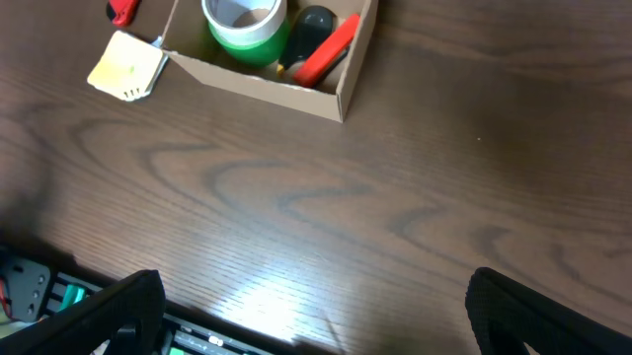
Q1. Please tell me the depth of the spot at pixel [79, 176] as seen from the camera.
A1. It's 42.5 cm away.

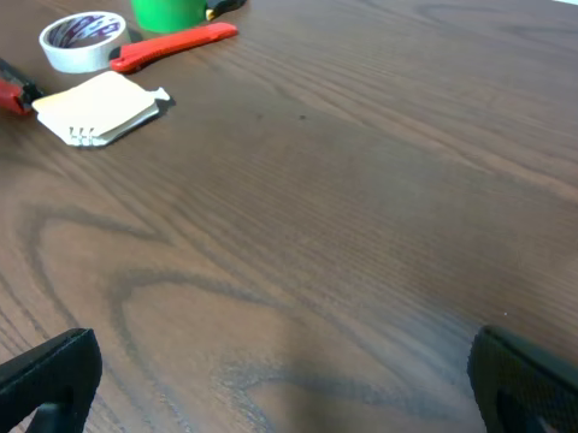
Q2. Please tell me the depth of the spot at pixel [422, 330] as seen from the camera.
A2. It's 22.1 cm away.

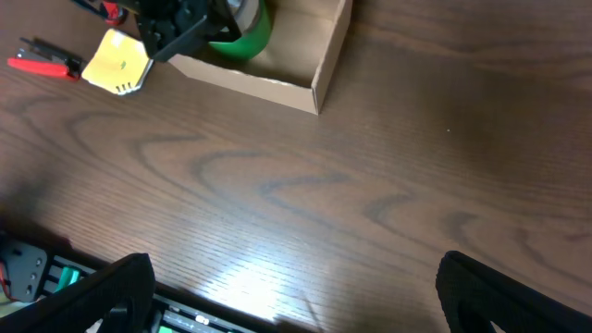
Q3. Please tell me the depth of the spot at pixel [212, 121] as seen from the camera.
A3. It's 40.5 cm away.

